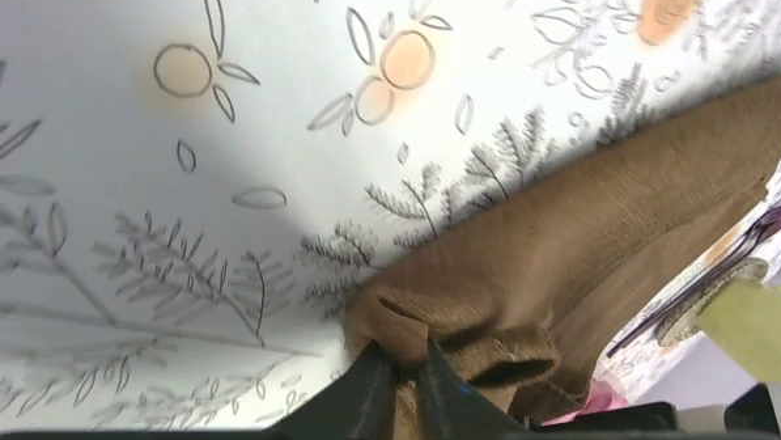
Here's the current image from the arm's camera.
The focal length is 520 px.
The distance separating the metal fork from the fingertips is 430 millimeters.
The side offset from the fingertips to the cloth near column 525, row 290 works out to 39 millimeters right.
The axial distance from the jaws to the cloth near column 525, row 290 is 22 millimeters.
